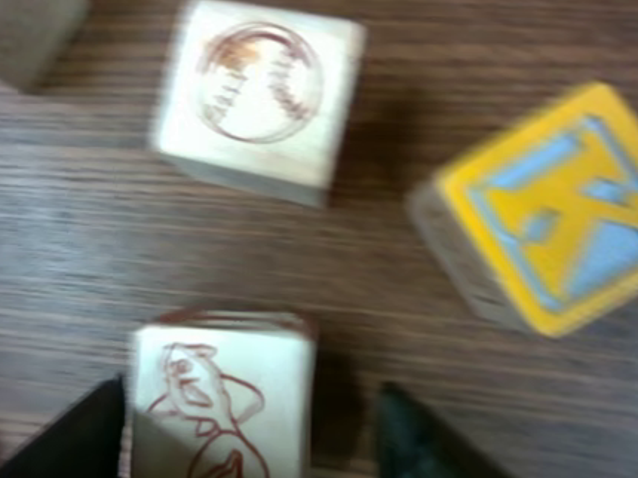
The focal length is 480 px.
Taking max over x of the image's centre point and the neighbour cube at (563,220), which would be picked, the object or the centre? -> the object
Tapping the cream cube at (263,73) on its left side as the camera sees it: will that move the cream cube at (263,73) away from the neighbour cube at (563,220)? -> no
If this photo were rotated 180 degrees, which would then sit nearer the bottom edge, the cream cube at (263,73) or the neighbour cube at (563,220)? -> the cream cube
